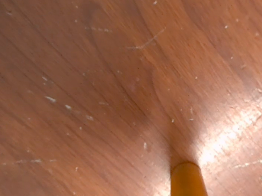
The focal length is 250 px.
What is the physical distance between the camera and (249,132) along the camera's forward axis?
127 millimetres

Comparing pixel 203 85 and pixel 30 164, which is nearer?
pixel 203 85

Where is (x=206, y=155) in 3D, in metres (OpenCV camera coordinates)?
(0.042, 0.030, 0.134)

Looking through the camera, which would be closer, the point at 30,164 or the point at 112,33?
the point at 112,33

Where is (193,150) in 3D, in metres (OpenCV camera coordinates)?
(0.035, 0.027, 0.134)

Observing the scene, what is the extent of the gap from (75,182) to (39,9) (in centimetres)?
8.4

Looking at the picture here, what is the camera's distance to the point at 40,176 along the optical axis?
0.491 feet

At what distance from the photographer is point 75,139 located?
5.55 inches

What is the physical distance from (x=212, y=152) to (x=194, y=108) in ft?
0.089

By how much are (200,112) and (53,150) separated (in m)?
0.078

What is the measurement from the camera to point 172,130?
13.3cm

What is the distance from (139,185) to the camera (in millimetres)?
144

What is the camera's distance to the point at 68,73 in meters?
0.132

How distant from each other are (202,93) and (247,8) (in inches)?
1.78

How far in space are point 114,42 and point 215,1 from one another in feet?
0.168

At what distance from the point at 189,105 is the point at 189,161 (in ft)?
0.102

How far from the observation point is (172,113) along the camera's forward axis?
130 mm

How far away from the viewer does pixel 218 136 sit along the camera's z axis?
13.0 cm

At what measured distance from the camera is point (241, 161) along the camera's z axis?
0.434 feet

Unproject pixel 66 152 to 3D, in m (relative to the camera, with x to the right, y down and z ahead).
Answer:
(-0.031, 0.027, 0.144)

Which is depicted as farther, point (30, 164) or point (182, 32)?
point (30, 164)
